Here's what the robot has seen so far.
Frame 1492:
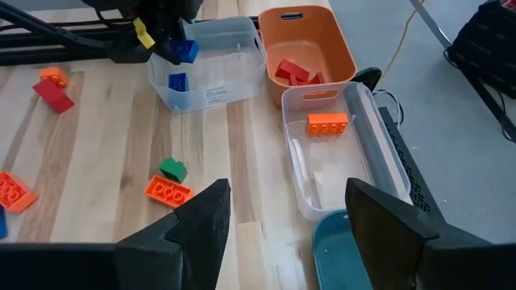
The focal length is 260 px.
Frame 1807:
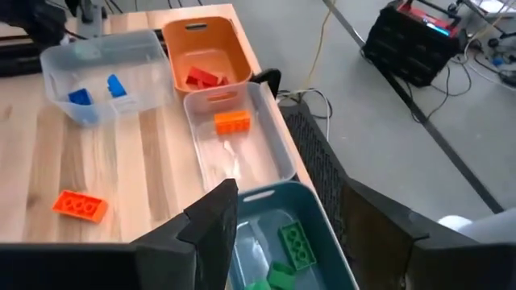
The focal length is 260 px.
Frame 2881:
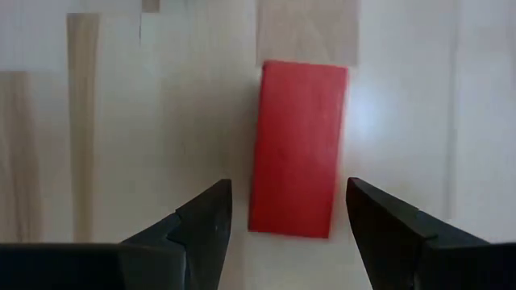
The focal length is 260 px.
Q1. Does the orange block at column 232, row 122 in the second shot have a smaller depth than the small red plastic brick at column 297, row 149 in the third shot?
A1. Nope

